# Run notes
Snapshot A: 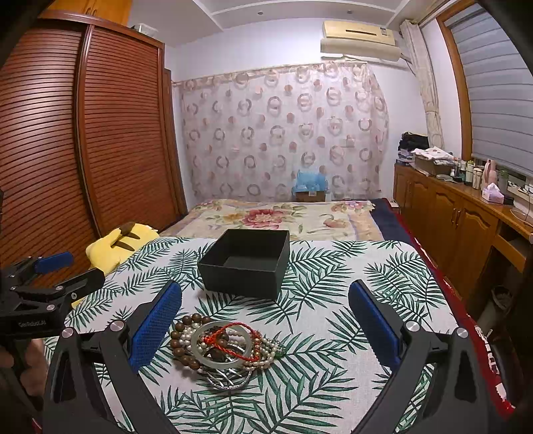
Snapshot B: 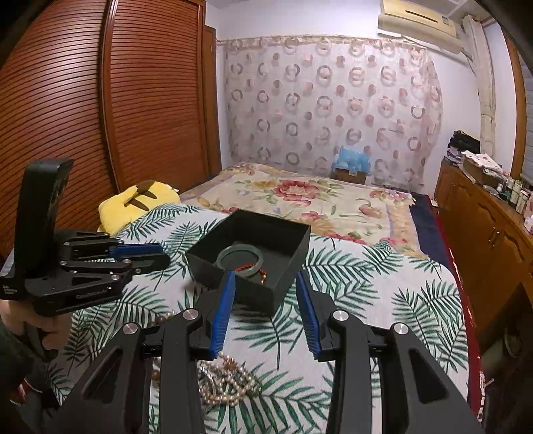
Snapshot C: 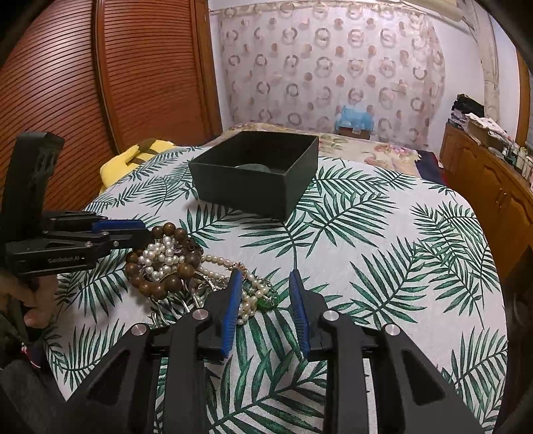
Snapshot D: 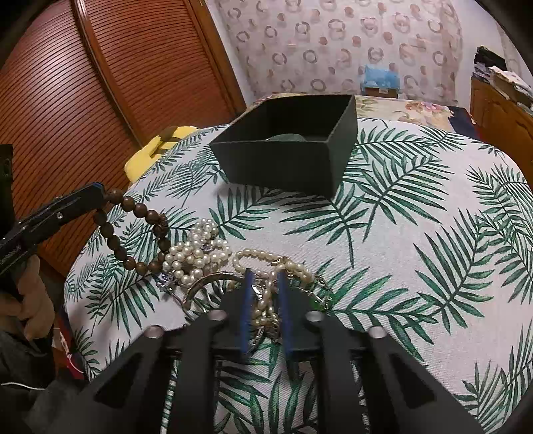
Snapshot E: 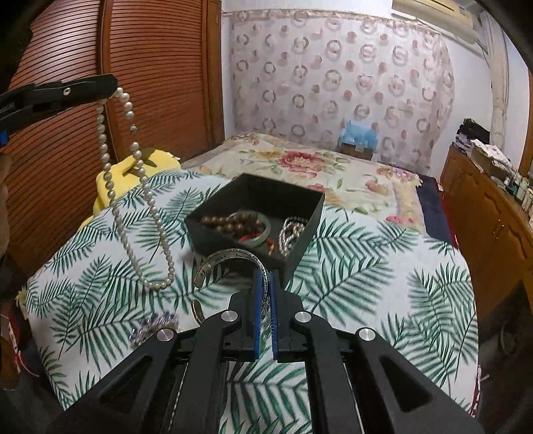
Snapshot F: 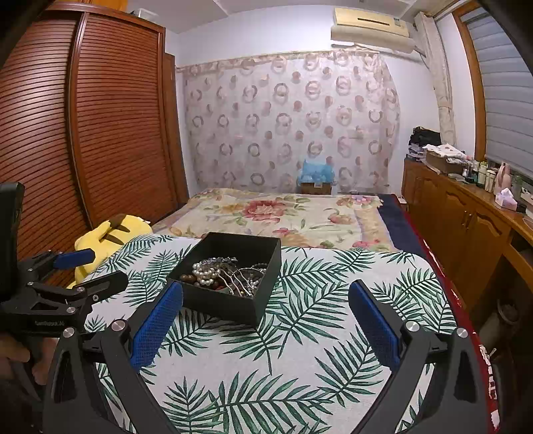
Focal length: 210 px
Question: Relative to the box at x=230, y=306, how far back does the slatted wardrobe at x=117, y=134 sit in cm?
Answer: 57 cm.

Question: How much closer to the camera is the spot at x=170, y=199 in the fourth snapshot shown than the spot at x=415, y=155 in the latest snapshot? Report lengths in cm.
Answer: 128 cm.

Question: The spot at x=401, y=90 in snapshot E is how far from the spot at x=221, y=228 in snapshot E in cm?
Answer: 206 cm.

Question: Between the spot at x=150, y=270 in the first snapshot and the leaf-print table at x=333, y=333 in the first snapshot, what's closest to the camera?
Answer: The leaf-print table at x=333, y=333 in the first snapshot.

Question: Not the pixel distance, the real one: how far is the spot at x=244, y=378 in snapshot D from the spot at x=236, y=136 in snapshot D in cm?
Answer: 24 cm.

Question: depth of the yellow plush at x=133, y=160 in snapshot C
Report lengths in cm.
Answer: 63 cm.

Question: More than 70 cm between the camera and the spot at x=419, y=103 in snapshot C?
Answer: Yes.

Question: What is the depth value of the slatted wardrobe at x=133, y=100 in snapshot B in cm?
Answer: 71 cm.

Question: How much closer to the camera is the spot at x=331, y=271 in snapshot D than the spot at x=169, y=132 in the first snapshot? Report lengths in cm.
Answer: 116 cm.

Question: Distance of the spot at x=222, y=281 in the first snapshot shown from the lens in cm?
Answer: 31 cm.

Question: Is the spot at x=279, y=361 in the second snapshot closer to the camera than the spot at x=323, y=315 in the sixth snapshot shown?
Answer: Yes.

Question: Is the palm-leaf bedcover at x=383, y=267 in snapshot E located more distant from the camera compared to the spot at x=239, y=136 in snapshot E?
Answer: No.

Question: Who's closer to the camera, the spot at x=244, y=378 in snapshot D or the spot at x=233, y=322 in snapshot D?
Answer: The spot at x=233, y=322 in snapshot D.

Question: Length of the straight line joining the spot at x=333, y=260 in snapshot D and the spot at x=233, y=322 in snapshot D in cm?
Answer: 9 cm.

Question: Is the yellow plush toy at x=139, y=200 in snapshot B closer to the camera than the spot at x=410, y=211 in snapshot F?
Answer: Yes.

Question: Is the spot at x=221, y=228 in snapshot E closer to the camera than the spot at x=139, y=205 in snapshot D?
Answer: No.

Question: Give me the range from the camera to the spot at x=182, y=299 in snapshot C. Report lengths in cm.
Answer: 15 cm.

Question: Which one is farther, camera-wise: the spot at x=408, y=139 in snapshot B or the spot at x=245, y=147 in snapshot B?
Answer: The spot at x=245, y=147 in snapshot B.

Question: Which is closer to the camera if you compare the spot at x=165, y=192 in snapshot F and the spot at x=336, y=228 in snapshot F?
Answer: The spot at x=336, y=228 in snapshot F.

